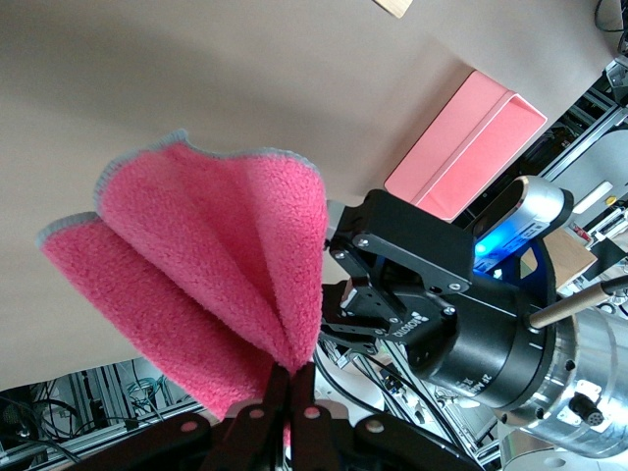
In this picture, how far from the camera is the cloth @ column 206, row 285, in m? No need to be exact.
0.14 metres
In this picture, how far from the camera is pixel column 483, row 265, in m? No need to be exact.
0.31 metres
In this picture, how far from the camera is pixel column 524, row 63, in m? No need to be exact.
0.84 metres
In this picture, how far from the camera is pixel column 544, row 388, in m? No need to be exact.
0.24 metres
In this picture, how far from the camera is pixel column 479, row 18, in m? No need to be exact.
0.65 metres
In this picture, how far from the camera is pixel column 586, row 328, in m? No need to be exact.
0.25 metres
